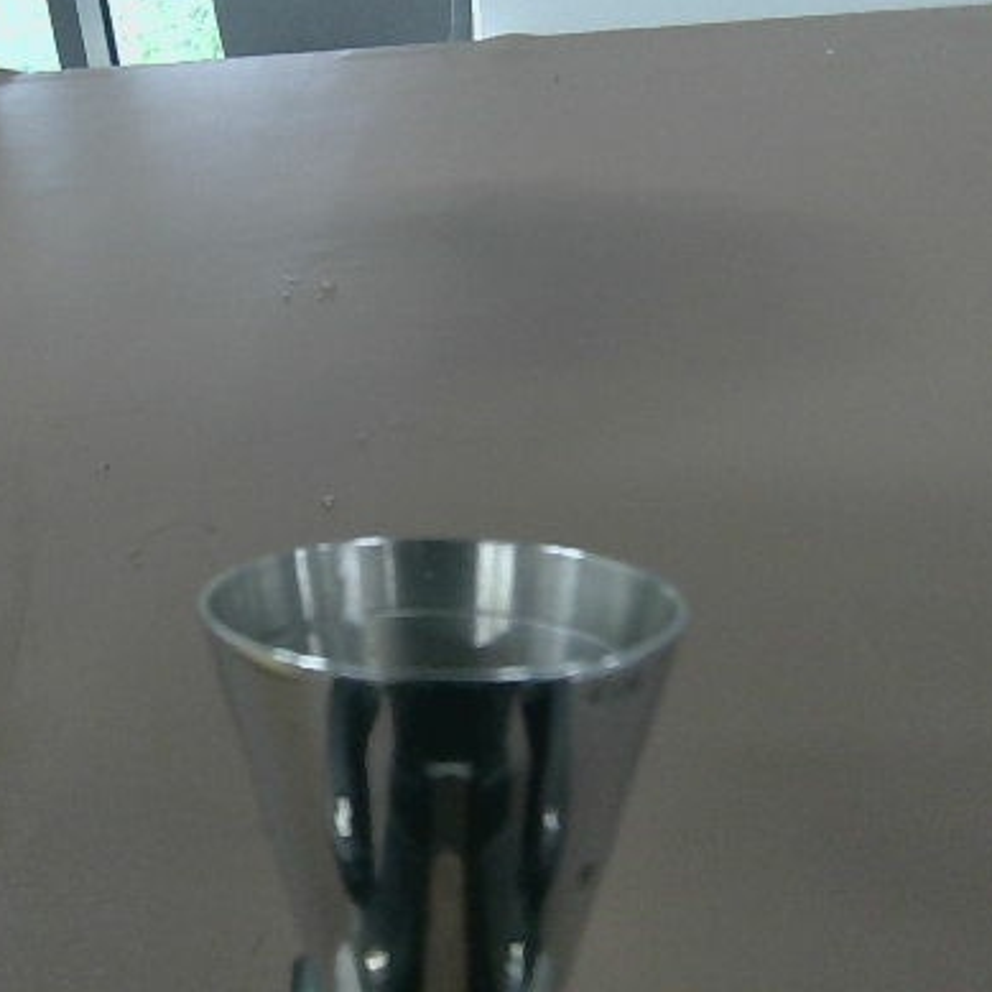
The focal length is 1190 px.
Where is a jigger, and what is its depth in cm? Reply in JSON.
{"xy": [444, 700], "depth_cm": 10.1}
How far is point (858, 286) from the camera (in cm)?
61.6
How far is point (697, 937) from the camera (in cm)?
28.7
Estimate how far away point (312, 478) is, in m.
0.50
